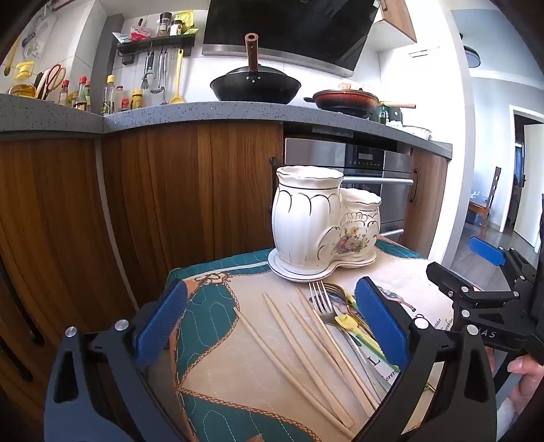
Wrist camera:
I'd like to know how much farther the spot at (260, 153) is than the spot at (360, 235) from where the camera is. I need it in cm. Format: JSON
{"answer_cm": 22.9}
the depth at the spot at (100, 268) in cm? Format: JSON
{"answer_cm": 34.6}
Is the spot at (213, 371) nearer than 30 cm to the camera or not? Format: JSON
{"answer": true}
